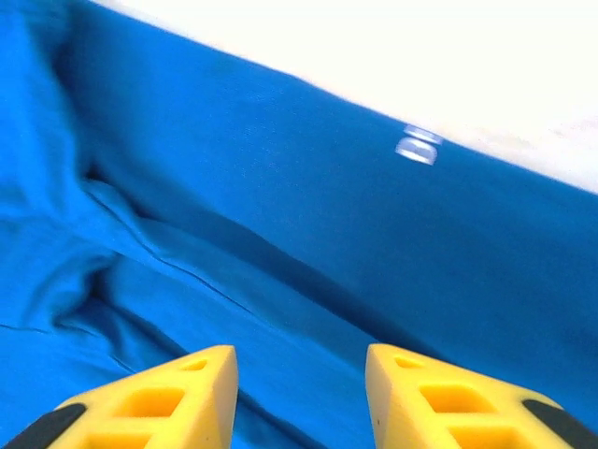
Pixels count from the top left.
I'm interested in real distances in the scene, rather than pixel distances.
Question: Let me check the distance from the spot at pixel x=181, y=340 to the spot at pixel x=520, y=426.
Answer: Around 5.0 inches

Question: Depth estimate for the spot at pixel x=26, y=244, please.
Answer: Around 6.6 inches

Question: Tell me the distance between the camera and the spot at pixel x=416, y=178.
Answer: Around 4.5 inches

